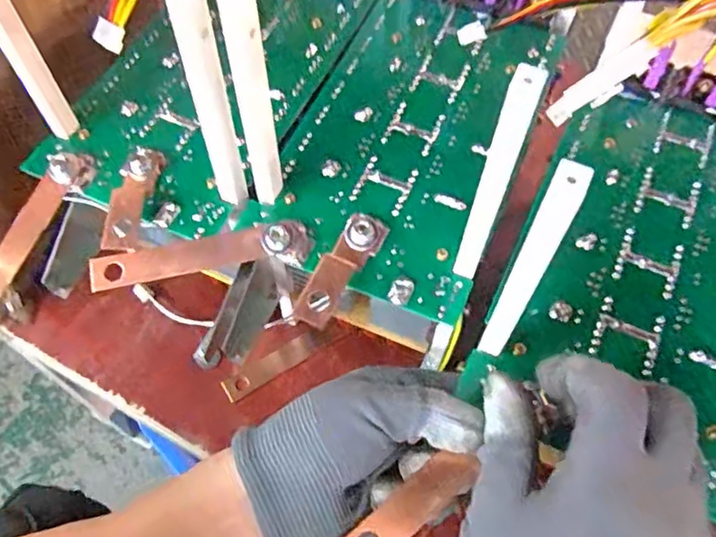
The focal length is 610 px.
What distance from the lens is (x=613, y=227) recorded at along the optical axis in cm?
33.4

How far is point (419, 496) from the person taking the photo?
26.6 cm

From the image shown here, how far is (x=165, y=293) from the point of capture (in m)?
0.49

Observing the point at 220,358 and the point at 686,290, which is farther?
the point at 220,358

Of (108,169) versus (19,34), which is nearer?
(19,34)

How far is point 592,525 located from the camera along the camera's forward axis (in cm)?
20.9

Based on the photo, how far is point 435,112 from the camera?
375 mm

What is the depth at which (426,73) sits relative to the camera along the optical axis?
391mm

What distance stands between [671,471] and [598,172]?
0.19 meters

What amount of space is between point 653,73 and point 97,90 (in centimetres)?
34.7

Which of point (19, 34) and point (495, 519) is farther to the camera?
point (19, 34)

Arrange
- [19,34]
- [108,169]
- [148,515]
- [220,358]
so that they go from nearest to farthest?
[148,515], [19,34], [108,169], [220,358]

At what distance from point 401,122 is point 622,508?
24.2 cm

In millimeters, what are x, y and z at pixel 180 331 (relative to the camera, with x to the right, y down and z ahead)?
(-140, 50, 473)

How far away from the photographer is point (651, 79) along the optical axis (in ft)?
1.24

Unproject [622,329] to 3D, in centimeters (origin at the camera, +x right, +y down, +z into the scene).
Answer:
(13.0, 3.0, 30.4)

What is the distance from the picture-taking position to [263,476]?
25.8 cm

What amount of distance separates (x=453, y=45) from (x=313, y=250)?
0.592 feet

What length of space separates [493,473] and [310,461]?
0.248 feet

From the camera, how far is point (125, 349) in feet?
1.53

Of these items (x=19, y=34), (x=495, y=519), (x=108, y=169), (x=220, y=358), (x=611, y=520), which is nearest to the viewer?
(x=611, y=520)

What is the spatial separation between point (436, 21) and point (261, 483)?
0.32 m

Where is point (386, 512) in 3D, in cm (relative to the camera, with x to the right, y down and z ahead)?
(1.2, 10.6, 26.5)
